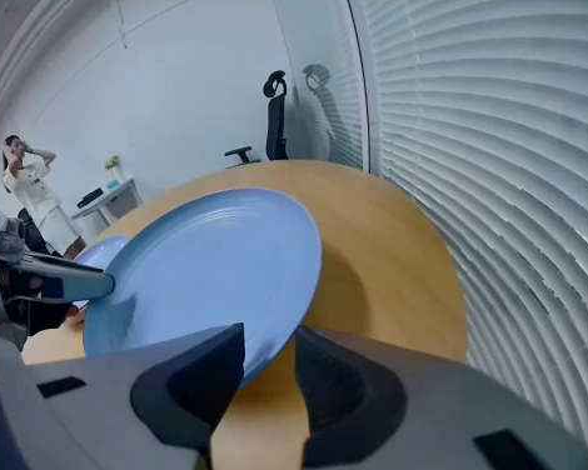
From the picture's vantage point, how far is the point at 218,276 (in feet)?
0.523

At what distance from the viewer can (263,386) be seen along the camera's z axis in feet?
0.484

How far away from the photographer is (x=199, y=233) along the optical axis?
7.76 inches

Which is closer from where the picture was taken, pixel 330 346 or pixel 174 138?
pixel 330 346

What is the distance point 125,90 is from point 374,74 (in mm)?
2288

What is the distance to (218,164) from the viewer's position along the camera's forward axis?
1809 millimetres

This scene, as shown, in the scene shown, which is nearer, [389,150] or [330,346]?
[330,346]

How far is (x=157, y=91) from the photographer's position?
1.273 m

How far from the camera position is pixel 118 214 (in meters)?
1.879

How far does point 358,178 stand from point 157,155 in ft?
6.935

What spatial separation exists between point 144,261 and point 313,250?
189 mm

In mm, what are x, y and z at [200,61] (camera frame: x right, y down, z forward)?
(-783, -1574, 1213)

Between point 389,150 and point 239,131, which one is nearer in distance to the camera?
point 389,150

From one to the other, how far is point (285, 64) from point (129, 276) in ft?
6.291

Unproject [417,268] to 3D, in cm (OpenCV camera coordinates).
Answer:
(16.5, 4.4, 23.5)

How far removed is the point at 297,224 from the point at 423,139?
0.341 meters

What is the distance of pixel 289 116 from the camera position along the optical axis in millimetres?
1525

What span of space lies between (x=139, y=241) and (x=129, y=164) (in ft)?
7.681

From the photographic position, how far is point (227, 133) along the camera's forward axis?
5.370 ft

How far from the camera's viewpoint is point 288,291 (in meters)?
0.135

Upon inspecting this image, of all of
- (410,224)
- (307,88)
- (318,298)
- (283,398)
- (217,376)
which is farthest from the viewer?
(307,88)

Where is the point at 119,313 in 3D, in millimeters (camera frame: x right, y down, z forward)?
(-170, 80, 134)

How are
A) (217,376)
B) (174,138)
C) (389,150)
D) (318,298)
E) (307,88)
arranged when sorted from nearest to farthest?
(217,376), (318,298), (389,150), (307,88), (174,138)
